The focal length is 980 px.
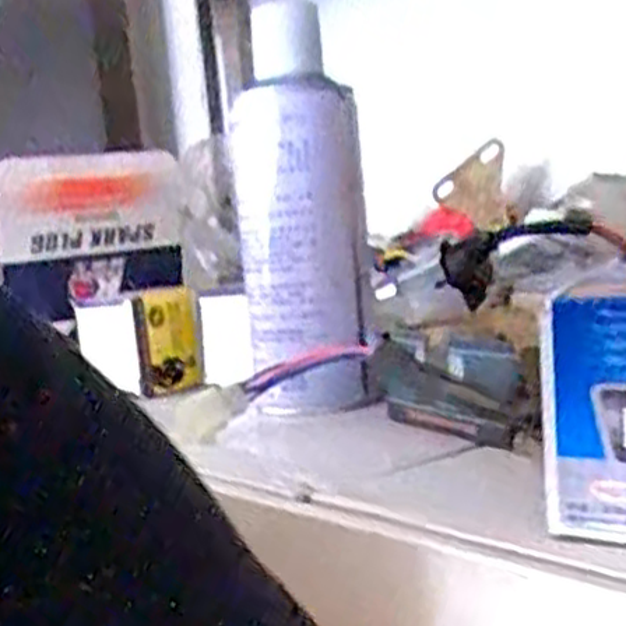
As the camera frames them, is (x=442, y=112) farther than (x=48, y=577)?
Yes

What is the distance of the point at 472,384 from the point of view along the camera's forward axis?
1.225 feet

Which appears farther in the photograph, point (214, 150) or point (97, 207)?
point (214, 150)

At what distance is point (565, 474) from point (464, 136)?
0.82 metres

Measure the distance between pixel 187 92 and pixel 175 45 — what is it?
60 mm

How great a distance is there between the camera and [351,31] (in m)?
1.09

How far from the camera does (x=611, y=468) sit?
0.25 metres

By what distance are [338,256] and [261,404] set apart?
87 mm

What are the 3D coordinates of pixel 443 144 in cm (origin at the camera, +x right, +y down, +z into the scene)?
(14.3, -18.3, 109.7)

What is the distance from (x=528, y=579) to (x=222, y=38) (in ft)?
3.43

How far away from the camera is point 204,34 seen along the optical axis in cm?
121.7

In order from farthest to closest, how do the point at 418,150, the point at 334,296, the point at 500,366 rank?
the point at 418,150, the point at 334,296, the point at 500,366

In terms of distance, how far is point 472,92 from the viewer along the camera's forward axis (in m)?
0.96

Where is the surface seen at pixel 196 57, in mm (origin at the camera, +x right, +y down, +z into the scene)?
(-145, -315, 1247)

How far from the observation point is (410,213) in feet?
3.96

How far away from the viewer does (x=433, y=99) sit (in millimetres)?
1022

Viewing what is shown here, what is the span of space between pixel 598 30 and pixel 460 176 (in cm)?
26.1

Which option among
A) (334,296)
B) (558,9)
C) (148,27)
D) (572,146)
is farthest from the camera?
(148,27)

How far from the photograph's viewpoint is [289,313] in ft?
1.62

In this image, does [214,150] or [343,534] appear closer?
[343,534]

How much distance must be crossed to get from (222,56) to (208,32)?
32 mm

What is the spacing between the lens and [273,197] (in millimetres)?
480

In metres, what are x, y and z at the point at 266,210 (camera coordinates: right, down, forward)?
(-0.023, -0.050, 0.484)
